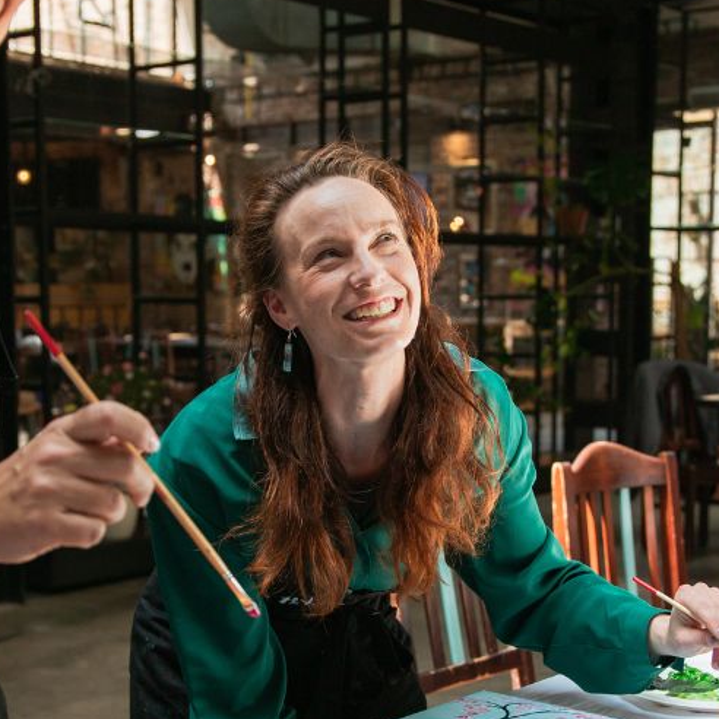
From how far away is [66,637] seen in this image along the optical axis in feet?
18.6

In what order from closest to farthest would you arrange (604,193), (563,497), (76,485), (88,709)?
1. (76,485)
2. (563,497)
3. (88,709)
4. (604,193)

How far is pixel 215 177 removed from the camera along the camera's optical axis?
7.30 m

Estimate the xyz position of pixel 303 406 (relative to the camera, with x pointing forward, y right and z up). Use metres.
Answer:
(2.19, -0.09, -0.08)

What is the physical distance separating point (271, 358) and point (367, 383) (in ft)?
0.62

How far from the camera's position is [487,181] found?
914cm

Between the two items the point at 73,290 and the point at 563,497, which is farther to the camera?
the point at 73,290

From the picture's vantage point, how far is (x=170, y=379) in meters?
7.06

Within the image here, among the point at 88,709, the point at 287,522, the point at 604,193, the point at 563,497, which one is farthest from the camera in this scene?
the point at 604,193

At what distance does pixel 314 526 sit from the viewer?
6.62ft

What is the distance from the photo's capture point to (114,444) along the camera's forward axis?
1.18 metres

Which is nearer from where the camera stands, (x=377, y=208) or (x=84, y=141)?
(x=377, y=208)

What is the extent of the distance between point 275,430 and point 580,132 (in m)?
8.35

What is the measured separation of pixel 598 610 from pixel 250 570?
52cm

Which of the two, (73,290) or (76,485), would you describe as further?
(73,290)

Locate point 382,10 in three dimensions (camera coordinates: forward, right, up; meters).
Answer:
(8.14, 0.14, 2.06)

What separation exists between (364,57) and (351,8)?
0.38 m

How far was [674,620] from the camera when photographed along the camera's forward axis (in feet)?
5.97

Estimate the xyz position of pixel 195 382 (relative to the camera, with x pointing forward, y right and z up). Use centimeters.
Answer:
(719, -88, -13)

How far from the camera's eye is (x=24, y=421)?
6.45 m

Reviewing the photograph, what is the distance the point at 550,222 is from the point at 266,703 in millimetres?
7923

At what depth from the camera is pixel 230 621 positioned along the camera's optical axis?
6.49 ft

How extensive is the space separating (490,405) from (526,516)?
0.71 feet
